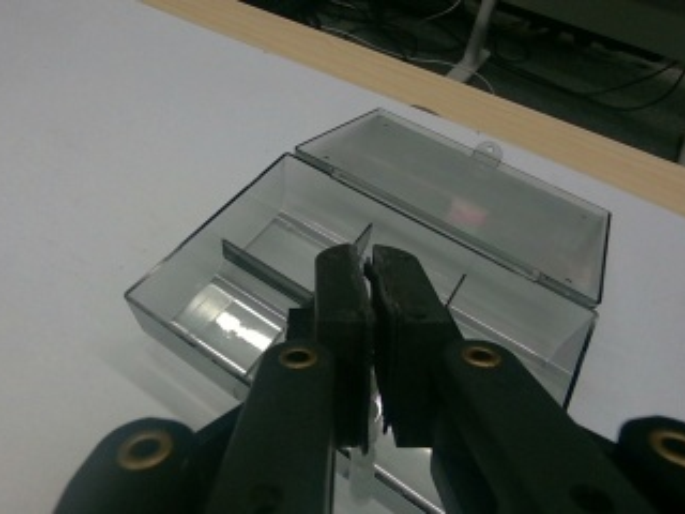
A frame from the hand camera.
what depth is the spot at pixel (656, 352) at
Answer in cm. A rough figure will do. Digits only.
27
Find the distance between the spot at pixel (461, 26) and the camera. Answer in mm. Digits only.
1852
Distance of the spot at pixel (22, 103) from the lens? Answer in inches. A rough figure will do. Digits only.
13
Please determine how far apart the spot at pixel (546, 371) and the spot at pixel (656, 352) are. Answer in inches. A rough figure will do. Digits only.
3
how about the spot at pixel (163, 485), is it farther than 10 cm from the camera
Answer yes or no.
No
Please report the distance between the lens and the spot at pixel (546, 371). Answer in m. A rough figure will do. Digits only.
0.25
